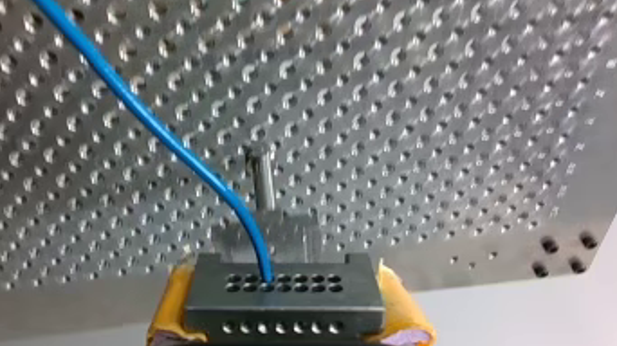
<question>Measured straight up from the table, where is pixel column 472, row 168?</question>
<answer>Its height is 0.0 centimeters.</answer>
